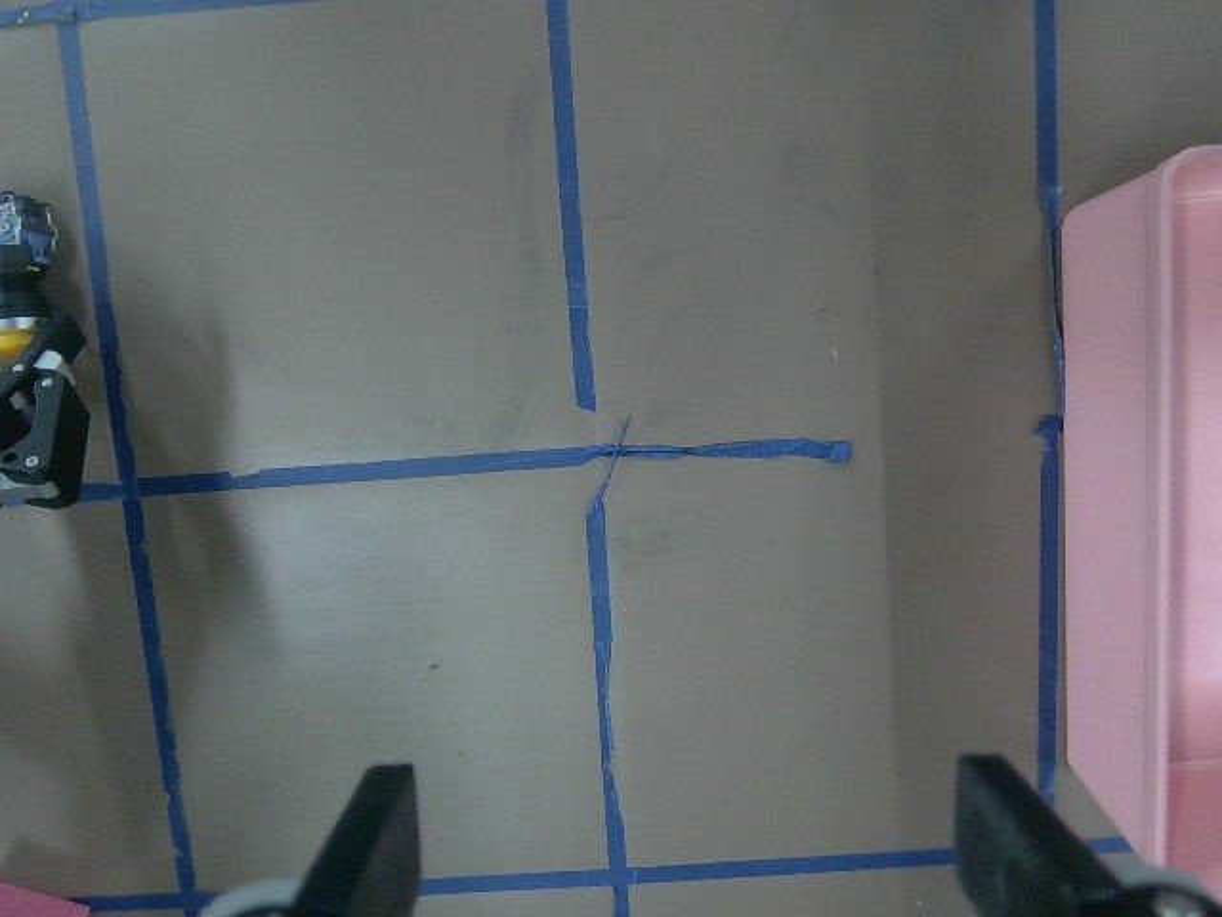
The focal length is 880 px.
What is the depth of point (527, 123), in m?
0.438
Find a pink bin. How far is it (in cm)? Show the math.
Pixel: (1142, 243)
Opposite edges: (1142, 176), (1142, 854)
Apparent span = 854 - 176 = 678 px
Actual span: about 29.7 cm
Depth = focal length * actual span / apparent span = 880 * 29.7 / 678 = 38.5 cm
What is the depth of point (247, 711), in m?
0.486
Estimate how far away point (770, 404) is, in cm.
45.6
